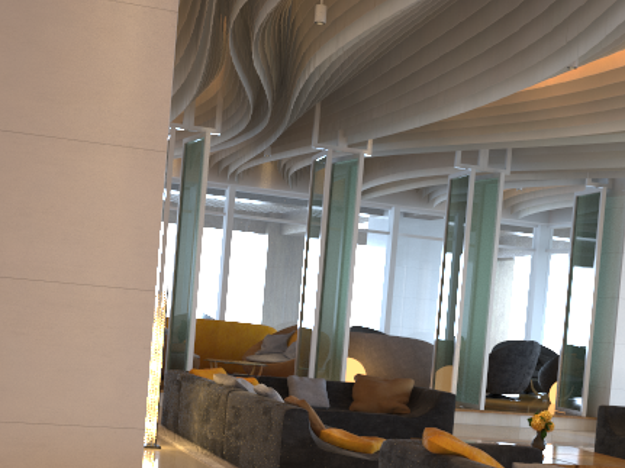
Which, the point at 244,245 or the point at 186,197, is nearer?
the point at 186,197

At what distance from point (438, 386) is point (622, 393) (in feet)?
8.34

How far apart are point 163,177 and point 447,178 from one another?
14.4 metres

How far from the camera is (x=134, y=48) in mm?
5902

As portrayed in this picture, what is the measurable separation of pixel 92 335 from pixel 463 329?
40.6ft

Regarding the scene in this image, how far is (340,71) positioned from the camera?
44.6ft

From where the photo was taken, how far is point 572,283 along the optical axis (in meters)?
18.4

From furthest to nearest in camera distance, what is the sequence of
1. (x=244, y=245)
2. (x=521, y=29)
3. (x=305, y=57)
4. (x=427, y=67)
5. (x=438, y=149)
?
(x=244, y=245) > (x=438, y=149) > (x=427, y=67) > (x=305, y=57) > (x=521, y=29)

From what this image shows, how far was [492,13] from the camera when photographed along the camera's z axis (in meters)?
11.1

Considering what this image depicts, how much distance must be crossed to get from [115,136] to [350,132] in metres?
10.8

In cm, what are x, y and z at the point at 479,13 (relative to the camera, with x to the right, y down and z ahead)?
(147, -192, 1148)

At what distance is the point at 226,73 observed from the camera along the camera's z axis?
1524 cm

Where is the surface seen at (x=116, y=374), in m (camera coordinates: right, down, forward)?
(-0.87, 0.63, 5.81)

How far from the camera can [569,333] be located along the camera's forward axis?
1826 cm

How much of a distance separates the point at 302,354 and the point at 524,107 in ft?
15.1

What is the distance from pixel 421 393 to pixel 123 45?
8.02 meters

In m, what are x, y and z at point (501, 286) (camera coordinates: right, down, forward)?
(3.71, 1.02, 25.22)

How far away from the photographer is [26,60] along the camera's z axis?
5.77m

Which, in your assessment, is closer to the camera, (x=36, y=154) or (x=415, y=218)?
(x=36, y=154)

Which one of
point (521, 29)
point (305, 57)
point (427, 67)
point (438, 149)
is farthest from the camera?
point (438, 149)

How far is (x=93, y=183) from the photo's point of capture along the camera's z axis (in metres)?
5.82

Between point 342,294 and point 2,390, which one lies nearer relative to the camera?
point 2,390

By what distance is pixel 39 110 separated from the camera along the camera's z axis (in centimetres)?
577
